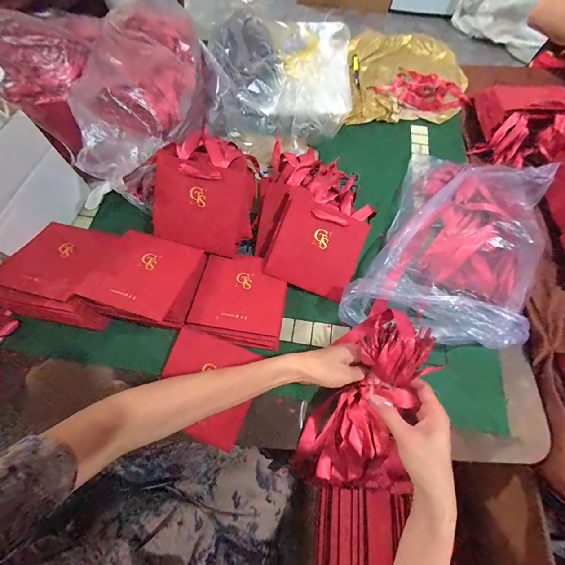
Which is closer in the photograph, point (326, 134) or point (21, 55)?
point (21, 55)

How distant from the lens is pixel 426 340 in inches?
13.94

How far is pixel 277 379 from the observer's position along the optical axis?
0.367 meters

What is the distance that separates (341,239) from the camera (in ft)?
1.588

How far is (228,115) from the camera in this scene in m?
0.578

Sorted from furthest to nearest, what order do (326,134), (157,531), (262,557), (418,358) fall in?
1. (326,134)
2. (262,557)
3. (157,531)
4. (418,358)

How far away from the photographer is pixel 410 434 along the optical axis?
1.142 feet

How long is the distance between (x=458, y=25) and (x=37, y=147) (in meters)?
2.246

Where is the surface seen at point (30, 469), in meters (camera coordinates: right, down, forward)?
(-0.202, 0.149, 0.231)

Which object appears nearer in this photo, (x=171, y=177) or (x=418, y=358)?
(x=418, y=358)

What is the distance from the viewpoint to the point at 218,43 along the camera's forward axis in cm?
59.6

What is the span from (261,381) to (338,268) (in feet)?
0.762

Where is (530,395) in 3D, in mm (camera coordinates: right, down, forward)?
(360, 164, 420)

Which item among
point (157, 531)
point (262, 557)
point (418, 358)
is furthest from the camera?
point (262, 557)

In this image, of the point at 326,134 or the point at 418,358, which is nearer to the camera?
the point at 418,358

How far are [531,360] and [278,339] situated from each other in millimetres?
395

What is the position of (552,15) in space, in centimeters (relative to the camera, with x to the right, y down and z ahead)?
(66.3, -65.6, 70.9)

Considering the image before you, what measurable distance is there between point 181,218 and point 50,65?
307 mm

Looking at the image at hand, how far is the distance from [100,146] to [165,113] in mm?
120

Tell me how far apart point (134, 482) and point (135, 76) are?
2.149ft

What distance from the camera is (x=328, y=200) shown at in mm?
487

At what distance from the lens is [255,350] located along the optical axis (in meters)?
0.449

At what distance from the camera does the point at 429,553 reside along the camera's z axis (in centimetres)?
29.2
